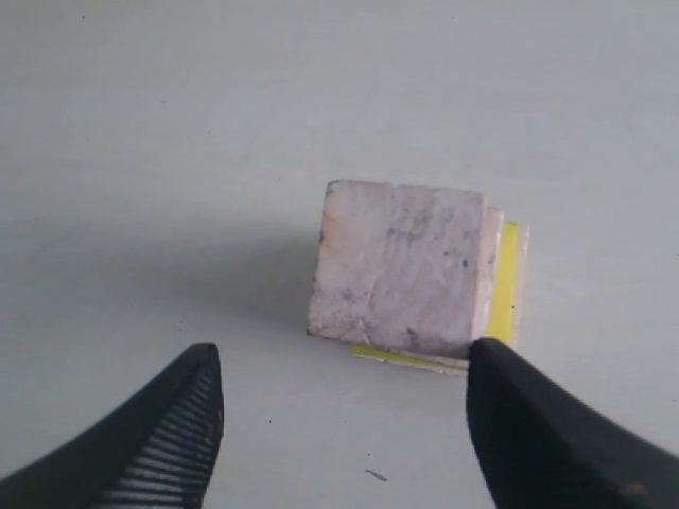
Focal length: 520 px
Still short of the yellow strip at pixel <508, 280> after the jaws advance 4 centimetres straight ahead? yes
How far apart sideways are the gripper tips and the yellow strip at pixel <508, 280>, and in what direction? right 6.6 centimetres
